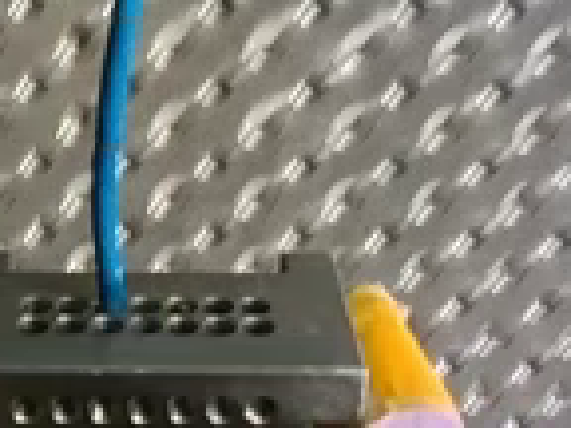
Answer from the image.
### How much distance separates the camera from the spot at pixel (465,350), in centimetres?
30.6 cm

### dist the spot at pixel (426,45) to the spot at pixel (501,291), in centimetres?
7.1 cm

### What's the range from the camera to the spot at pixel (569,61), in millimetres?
261 mm

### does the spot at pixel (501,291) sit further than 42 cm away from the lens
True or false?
false

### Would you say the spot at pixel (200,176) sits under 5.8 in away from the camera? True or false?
false

